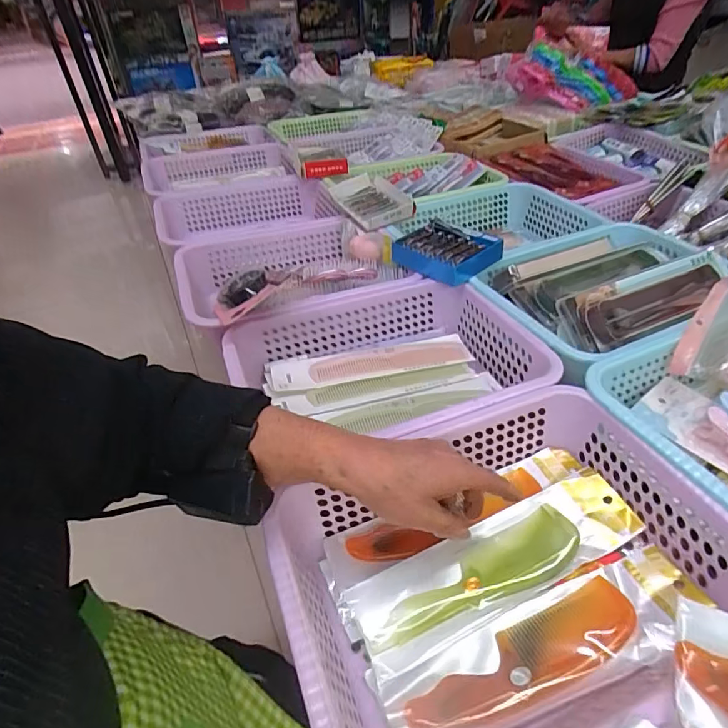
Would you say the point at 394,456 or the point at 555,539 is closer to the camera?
the point at 394,456

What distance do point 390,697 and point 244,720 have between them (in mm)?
128

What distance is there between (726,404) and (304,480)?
0.43 meters

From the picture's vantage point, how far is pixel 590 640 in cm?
36.0

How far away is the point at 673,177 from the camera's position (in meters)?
0.88

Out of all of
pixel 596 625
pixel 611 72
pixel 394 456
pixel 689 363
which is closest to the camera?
pixel 394 456

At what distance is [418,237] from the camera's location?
0.71 metres

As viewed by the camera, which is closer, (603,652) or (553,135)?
(603,652)

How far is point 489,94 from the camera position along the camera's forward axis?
1496mm

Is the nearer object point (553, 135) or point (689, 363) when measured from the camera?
point (689, 363)

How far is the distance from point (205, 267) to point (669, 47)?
1.81 metres

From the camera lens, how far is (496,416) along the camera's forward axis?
44.9 centimetres

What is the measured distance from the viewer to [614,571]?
402mm

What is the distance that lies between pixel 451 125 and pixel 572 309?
0.94 m

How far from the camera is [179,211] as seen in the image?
956 mm

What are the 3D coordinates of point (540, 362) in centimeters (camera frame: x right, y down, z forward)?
(20.3, -0.2, 53.4)

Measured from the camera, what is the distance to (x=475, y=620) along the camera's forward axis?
0.37 m

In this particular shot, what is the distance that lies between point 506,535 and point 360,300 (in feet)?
1.13

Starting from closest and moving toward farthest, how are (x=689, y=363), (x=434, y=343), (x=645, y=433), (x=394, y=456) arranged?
(x=394, y=456) → (x=645, y=433) → (x=689, y=363) → (x=434, y=343)

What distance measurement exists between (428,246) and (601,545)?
44.7 cm

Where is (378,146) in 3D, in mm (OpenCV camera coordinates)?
(41, -611, 1304)

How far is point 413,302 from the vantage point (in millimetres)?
654

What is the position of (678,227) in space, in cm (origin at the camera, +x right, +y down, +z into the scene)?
(55.7, -24.2, 82.0)
